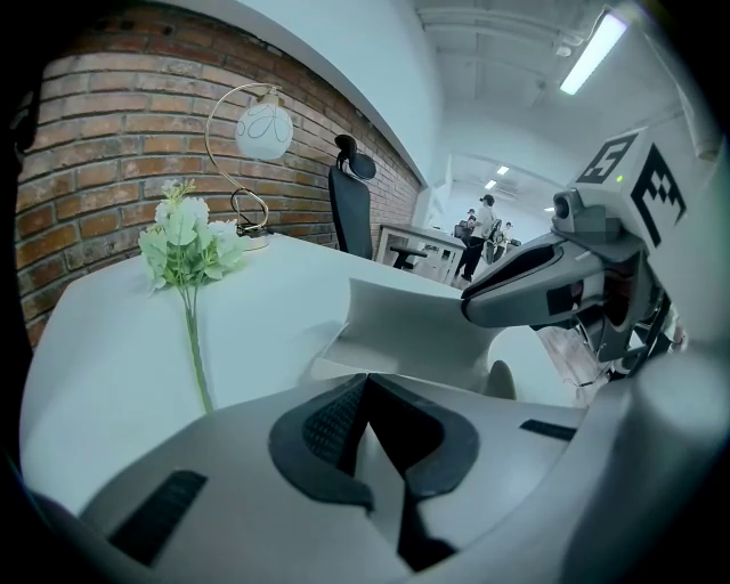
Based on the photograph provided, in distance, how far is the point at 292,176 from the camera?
594mm

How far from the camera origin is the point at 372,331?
0.160 m

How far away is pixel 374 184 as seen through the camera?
1.203 metres

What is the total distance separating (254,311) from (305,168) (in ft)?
2.429

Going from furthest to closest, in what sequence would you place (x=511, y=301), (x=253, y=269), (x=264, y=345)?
1. (x=253, y=269)
2. (x=264, y=345)
3. (x=511, y=301)

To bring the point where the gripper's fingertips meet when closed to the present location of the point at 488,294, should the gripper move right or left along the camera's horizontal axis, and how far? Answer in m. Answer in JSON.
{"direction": "right", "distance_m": 0.083}

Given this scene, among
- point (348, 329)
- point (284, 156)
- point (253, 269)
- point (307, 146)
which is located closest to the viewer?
point (348, 329)

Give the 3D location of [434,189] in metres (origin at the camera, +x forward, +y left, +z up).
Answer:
(2.366, -1.056, 1.611)

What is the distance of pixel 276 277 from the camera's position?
0.810 feet

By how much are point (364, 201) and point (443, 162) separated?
2237 mm

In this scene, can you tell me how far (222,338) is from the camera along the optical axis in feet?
0.414

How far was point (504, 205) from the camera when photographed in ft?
12.234

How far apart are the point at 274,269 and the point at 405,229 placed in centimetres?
143.1

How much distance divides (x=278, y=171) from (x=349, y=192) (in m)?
0.301

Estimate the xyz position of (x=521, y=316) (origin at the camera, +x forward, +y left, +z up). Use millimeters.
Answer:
(94, -107, -17)

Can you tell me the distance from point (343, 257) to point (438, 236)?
4.739ft

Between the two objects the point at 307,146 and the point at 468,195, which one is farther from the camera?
the point at 468,195

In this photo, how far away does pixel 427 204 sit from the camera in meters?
2.426

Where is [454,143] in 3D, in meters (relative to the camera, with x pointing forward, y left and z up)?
(1.928, -1.318, 2.244)

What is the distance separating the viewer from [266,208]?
0.368 meters

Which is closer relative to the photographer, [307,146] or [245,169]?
[245,169]

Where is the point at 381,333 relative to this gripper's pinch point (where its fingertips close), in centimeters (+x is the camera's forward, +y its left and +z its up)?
(4.8, -0.6, 1.4)

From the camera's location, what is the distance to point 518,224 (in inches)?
146.36

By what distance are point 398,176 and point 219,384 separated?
1.951m

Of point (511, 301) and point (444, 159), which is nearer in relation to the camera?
point (511, 301)

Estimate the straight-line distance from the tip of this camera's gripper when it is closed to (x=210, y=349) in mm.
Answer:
140
